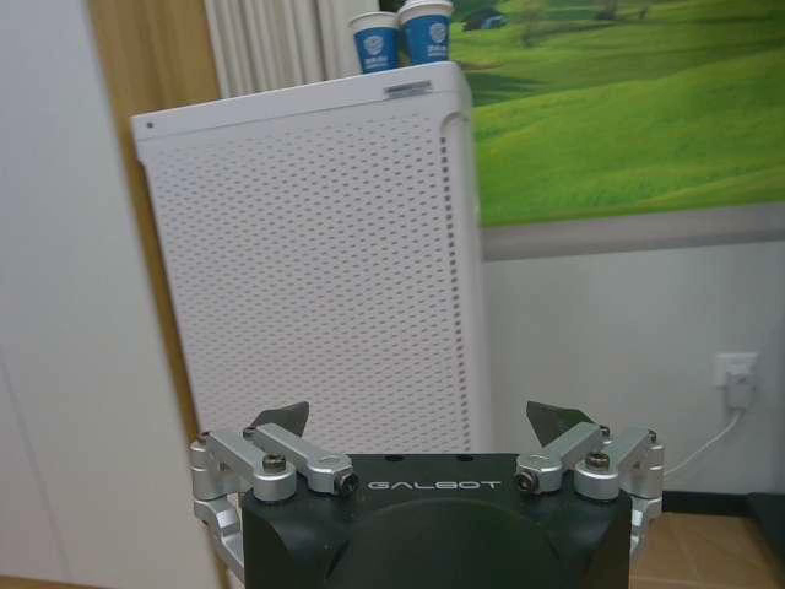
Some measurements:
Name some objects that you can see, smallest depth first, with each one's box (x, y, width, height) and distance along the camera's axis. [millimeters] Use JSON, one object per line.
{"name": "blue paper cup", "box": [399, 0, 55, 65], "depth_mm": 777}
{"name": "white air purifier", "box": [134, 63, 358, 390], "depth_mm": 794}
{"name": "blue paper cup", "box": [350, 12, 49, 62], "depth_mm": 807}
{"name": "white curtain", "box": [205, 0, 174, 97], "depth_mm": 1082}
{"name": "green landscape picture", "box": [450, 0, 335, 226], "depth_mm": 1083}
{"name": "white power plug", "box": [715, 352, 43, 58], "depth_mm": 1127}
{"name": "white wall socket", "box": [714, 352, 45, 36], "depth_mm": 1139}

